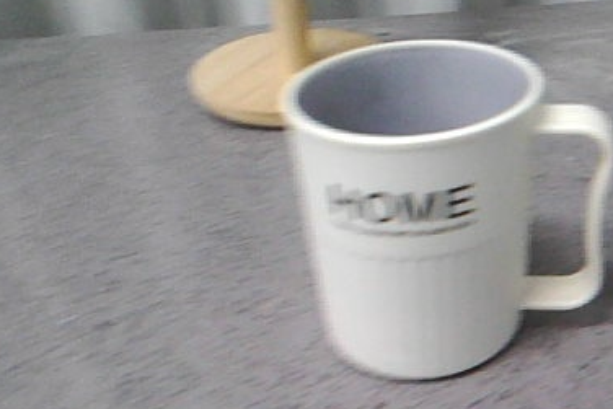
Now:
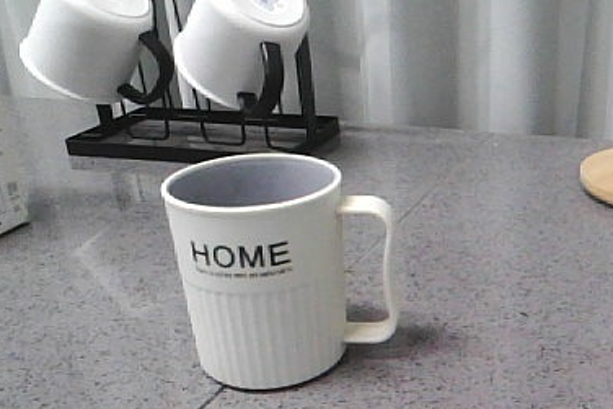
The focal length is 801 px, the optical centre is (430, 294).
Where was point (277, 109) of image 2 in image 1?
out of view
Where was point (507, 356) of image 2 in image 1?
[72, 405]
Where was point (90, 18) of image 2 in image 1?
out of view
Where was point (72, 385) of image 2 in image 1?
out of view
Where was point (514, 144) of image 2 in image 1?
[115, 49]
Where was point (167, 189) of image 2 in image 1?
out of view
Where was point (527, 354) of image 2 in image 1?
[102, 394]
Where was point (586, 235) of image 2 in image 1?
[201, 174]
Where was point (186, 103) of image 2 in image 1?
out of view
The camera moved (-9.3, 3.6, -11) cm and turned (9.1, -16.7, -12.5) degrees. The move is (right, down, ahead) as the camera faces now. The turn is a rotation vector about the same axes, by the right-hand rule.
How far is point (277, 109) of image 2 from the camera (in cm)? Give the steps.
Same point in image 1: out of view, so can't triangulate
Estimated depth ≈ 81.4 cm
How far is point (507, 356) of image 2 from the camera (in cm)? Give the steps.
Same point in image 1: (72, 405)
Lens distortion: small
With the camera's turn undone = (72, 405) rotated by (-9.1, 16.7, 12.5) degrees = (292, 471)
Disparity in x = 292 − 507 = -215 px
Pixels from centre = 292 − 430 = -138 px
Depth = (focal length × move right − pixels from centre × move ahead) / disparity = (801 × (-9.3) − (-138) × (-11)) / (-215) = (-7449.3 − 1518) / (-215) = -8967.3 / (-215) = 41.7 cm
